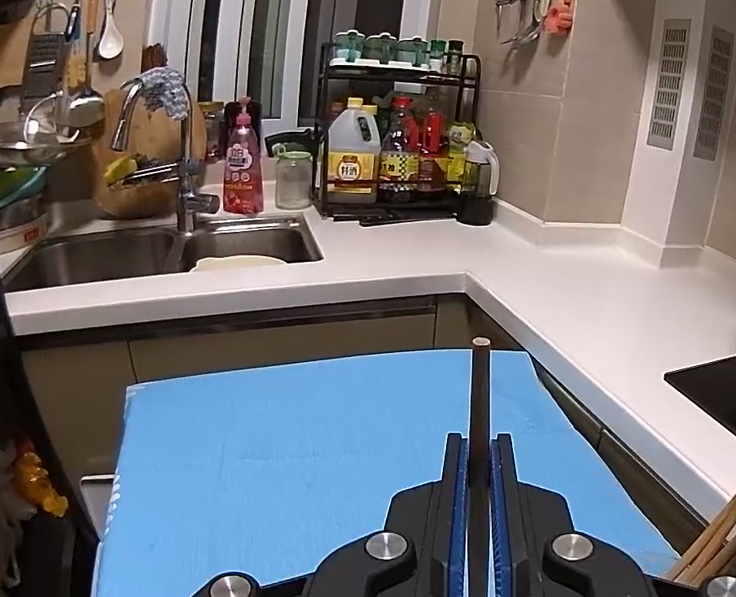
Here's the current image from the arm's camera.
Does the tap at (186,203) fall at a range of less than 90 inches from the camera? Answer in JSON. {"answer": true}
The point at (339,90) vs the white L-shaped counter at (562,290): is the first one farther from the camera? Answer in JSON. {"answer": true}
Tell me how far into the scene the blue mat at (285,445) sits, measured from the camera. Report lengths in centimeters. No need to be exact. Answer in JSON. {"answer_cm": 52}
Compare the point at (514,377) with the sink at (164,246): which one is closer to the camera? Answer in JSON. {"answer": "point at (514,377)"}
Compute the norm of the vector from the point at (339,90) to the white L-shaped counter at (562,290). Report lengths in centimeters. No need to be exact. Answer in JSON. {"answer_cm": 75}
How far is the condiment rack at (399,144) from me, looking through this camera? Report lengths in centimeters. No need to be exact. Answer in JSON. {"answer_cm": 117}
